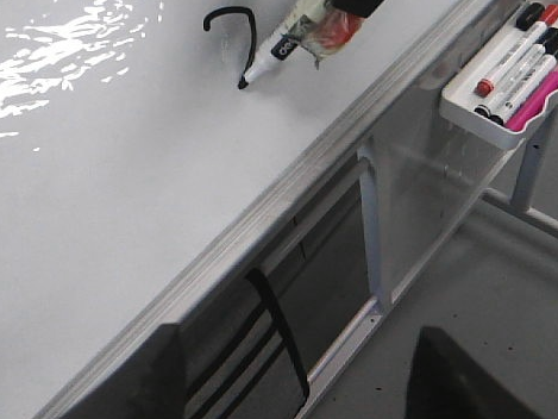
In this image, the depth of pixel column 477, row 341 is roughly 110.3 cm.
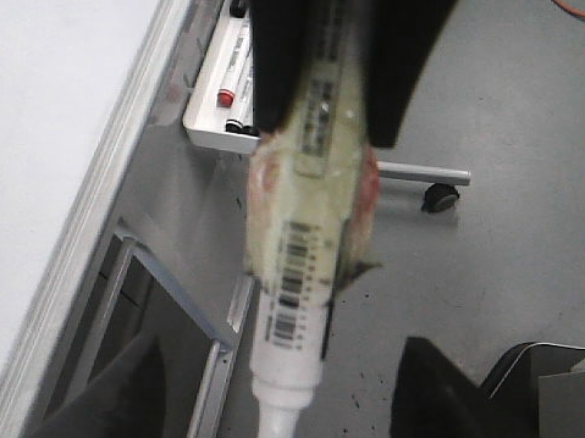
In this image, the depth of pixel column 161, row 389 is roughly 11.0 cm.
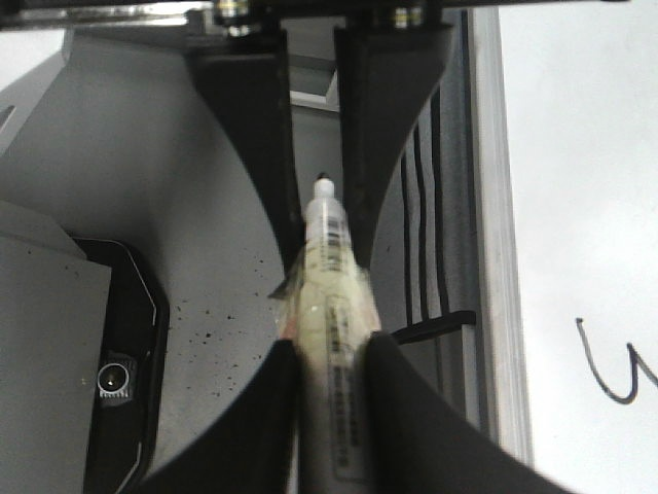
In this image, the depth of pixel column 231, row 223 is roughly 112.4 cm.
